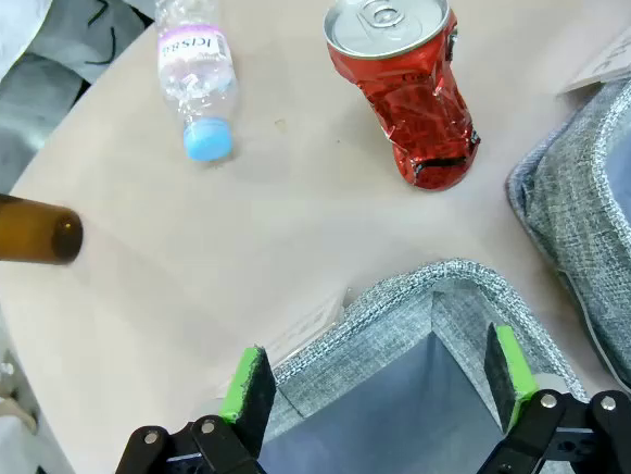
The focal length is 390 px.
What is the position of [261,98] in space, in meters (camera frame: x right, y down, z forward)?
(-0.040, -0.103, 0.279)

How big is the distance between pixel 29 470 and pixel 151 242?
1768mm

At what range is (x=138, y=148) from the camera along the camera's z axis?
306mm

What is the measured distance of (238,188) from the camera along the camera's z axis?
0.903 ft

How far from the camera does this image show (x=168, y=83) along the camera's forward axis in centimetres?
24.5

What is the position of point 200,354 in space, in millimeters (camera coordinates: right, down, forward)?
(-84, 86, 270)

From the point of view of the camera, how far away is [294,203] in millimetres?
263

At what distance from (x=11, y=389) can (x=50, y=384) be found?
1483mm

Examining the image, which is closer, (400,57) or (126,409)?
(400,57)

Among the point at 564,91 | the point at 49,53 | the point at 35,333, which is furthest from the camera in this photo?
the point at 49,53

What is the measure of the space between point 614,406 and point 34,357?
453 mm

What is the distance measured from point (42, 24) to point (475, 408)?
2.757 feet

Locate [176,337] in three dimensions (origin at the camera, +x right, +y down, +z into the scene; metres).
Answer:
(-0.104, 0.075, 0.276)

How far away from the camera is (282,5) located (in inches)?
11.22

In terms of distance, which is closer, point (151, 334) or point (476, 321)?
point (476, 321)

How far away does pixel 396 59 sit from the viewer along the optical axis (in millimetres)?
131

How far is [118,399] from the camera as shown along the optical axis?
0.941 ft

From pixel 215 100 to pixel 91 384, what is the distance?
0.870 ft

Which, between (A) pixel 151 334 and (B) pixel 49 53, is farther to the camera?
(B) pixel 49 53

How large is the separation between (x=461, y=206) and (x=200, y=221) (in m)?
0.181

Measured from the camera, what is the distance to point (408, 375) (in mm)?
224

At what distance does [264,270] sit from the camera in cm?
26.3

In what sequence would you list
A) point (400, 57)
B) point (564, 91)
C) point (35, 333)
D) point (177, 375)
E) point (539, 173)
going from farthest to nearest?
point (35, 333)
point (177, 375)
point (564, 91)
point (539, 173)
point (400, 57)
